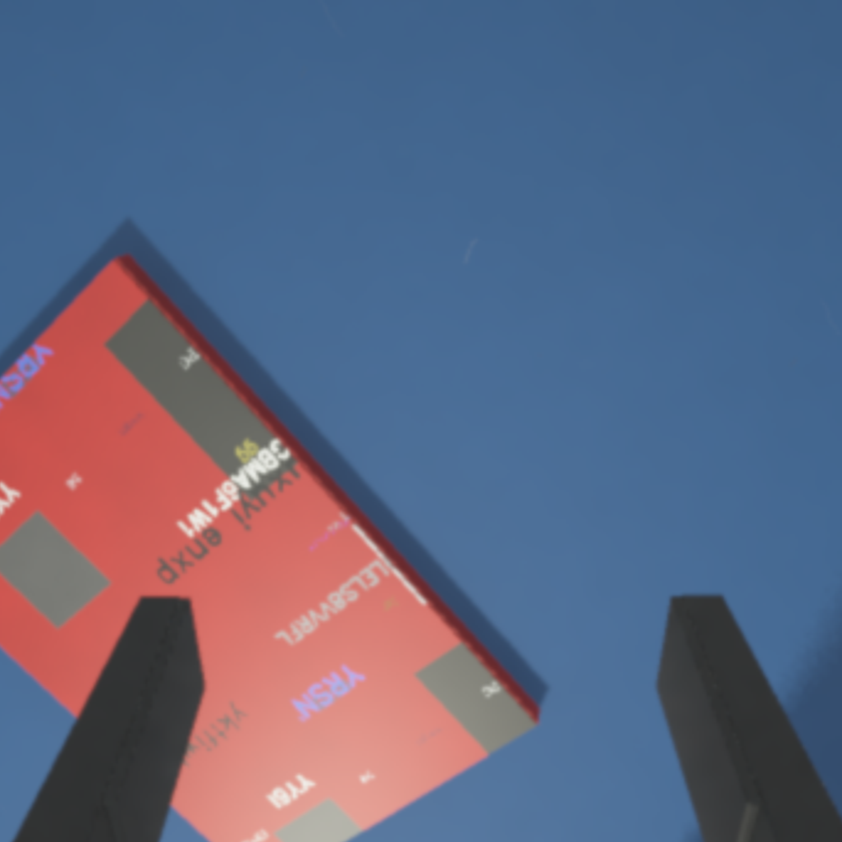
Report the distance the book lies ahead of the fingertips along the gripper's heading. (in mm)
187
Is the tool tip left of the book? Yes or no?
no
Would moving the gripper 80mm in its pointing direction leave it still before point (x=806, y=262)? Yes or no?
yes
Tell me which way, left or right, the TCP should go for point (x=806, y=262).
right
